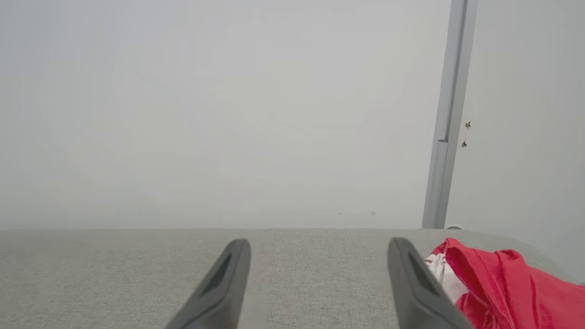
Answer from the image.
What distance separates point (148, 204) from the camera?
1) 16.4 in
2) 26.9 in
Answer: 2
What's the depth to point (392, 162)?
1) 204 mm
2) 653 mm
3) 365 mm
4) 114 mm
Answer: 2
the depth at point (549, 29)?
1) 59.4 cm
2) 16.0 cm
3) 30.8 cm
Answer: 1
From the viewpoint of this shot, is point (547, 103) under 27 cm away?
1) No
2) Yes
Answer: 1
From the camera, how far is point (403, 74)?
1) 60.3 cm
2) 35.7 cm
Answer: 1
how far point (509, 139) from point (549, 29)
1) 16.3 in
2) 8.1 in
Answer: 2
